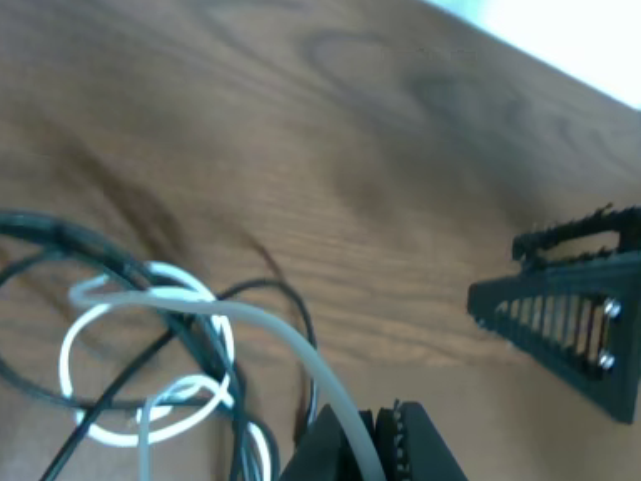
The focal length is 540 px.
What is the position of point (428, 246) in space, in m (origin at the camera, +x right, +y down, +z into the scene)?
(0.092, 0.005, 0.457)

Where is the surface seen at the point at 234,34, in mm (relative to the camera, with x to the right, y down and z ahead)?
(-62, -151, 405)

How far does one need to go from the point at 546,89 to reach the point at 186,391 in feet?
1.69

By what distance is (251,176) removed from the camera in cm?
38.6

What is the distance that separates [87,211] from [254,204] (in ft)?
0.34

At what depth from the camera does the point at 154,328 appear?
1.083 ft

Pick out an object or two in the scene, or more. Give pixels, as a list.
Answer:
- white cable [306, 354]

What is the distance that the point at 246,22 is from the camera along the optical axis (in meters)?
0.41

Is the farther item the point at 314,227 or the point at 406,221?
the point at 406,221

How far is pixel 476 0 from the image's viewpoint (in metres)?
0.53

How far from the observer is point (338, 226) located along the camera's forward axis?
414 millimetres

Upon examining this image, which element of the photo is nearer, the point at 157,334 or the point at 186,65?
the point at 157,334

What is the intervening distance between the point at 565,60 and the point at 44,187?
57.0 centimetres

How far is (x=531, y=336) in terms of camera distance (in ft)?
0.73

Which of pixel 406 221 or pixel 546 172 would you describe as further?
pixel 546 172

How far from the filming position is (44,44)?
33.5 cm

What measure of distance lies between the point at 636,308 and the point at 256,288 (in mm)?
241

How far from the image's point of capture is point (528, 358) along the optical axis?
49.0 centimetres
